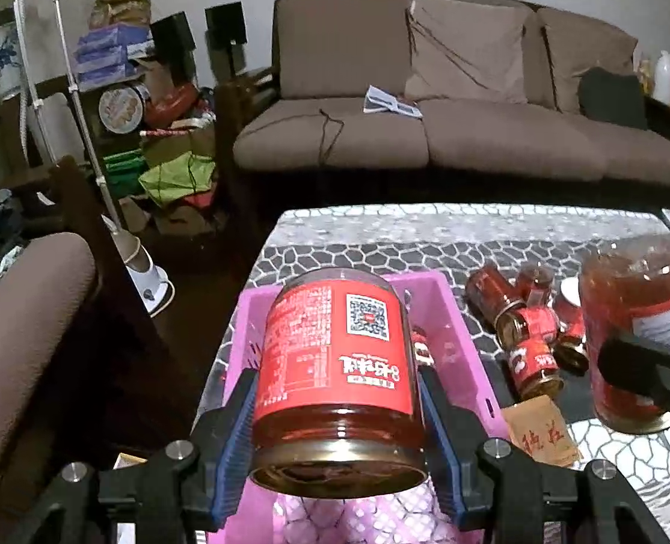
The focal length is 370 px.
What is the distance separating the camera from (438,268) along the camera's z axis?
1.621ft

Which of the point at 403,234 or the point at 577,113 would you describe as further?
the point at 577,113

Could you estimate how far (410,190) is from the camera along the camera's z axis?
1102mm

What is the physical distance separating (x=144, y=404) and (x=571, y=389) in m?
0.873

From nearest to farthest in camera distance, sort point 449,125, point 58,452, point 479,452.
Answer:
1. point 479,452
2. point 58,452
3. point 449,125

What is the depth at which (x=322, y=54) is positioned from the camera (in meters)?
1.327

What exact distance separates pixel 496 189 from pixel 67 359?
1.217 metres

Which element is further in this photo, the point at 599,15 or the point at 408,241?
the point at 599,15

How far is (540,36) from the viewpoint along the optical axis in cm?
118.6

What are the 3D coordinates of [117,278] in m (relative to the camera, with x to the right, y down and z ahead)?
(-0.520, 0.012, 0.785)

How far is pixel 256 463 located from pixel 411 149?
1.044m

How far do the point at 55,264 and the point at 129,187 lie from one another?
84.4cm

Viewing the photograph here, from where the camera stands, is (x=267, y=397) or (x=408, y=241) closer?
(x=267, y=397)

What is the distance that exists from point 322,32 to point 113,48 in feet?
2.913

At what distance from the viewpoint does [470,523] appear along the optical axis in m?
0.062

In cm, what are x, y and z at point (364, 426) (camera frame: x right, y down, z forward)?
(0.7, 3.8, 8.6)

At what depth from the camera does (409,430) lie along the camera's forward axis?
0.294ft

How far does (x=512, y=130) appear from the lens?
3.381 feet

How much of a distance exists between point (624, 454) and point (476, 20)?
1507mm

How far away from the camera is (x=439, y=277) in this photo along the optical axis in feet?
1.114

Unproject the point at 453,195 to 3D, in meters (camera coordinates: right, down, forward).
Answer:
(0.362, -0.239, 1.092)

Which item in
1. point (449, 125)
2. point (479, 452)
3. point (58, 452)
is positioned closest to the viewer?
point (479, 452)

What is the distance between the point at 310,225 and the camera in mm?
599
